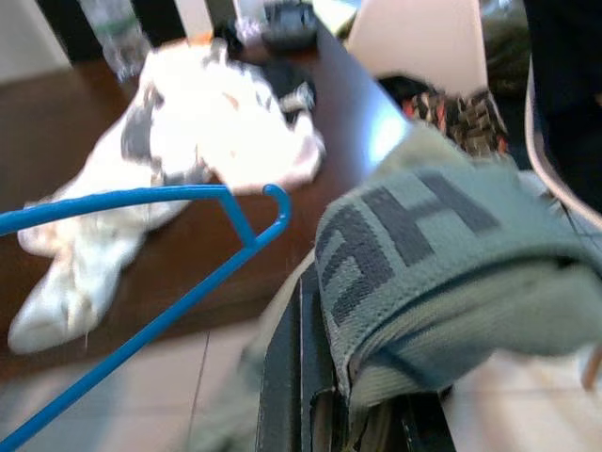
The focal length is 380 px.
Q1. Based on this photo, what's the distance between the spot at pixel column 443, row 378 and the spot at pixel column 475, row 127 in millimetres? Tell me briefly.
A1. ~838 mm

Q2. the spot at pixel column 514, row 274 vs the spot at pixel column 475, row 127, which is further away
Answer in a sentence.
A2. The spot at pixel column 475, row 127 lies farther out.

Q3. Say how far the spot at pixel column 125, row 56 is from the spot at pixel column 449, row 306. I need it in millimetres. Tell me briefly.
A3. Roughly 819 mm in a straight line.

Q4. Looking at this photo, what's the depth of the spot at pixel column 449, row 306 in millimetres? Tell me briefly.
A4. Looks like 60 mm.

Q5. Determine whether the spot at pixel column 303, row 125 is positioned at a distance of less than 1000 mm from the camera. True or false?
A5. True.

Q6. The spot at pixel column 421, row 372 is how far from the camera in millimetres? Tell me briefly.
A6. Somewhere near 62 mm.

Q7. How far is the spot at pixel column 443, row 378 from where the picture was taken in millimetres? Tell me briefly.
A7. 64 mm or so.

